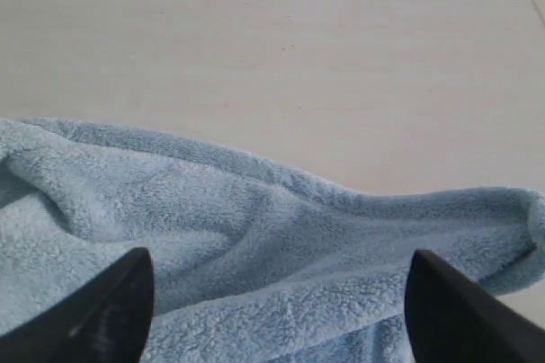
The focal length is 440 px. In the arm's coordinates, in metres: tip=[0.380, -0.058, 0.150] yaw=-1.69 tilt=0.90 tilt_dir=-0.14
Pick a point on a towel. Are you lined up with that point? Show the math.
Towel: pixel (281, 263)
Going straight down, the gripper lands at: (272, 356)
Offset right in the picture ≈ 0.004 m
Offset up in the picture ≈ 0.056 m
Picture right, in the arm's axes = (cos(yaw), sin(yaw)) = (cos(-1.69), sin(-1.69)) = (-0.119, -0.993)
Picture up, in the arm's axes = (-sin(yaw), cos(yaw)) = (0.993, -0.119)
Move = offset right · picture right + offset up · picture up = 0.004 · (-0.119, -0.993) + 0.056 · (0.993, -0.119) = (0.055, -0.011) m
New position = tip + move = (0.380, -0.058) + (0.055, -0.011) = (0.435, -0.069) m
Length of the move = √(0.055² + (-0.011)²) = 0.056 m
Lined up (within 0.02 m)? 0.056 ≥ 0.02, so no
